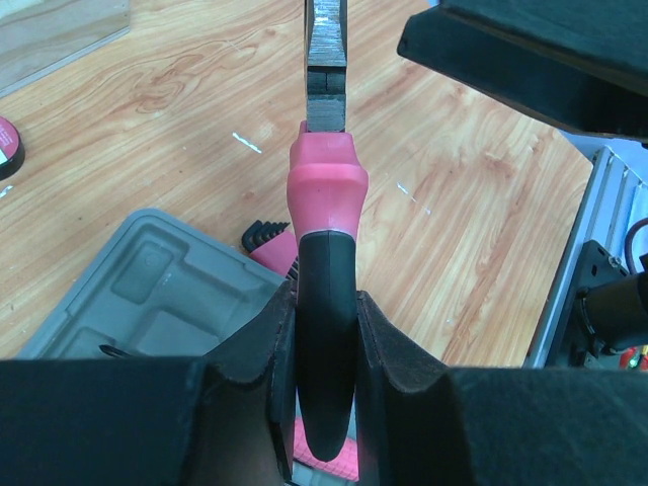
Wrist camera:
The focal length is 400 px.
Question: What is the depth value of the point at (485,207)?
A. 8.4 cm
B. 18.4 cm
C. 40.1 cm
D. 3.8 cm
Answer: C

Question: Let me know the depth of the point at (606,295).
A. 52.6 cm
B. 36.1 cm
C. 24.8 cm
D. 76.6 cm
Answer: B

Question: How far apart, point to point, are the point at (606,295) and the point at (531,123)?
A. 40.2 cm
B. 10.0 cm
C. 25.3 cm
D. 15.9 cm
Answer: C

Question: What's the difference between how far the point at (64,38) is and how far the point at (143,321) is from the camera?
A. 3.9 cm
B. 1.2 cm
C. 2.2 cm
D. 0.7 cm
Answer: A

